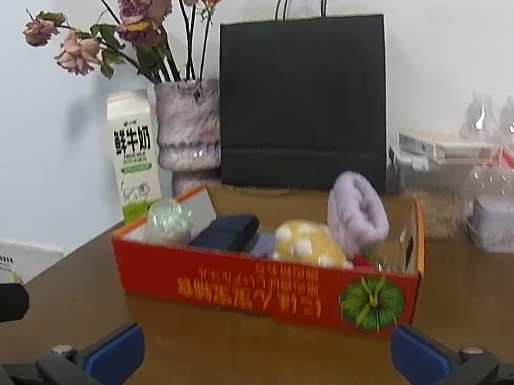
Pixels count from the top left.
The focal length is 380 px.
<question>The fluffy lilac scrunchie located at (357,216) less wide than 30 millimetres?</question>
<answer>no</answer>
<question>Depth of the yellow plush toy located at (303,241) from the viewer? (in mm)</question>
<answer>About 382 millimetres.</answer>
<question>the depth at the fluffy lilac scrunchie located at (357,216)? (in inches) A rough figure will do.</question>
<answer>15 inches, roughly.</answer>
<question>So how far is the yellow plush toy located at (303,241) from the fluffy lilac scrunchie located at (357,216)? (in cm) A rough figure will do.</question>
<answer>Just about 6 centimetres.</answer>
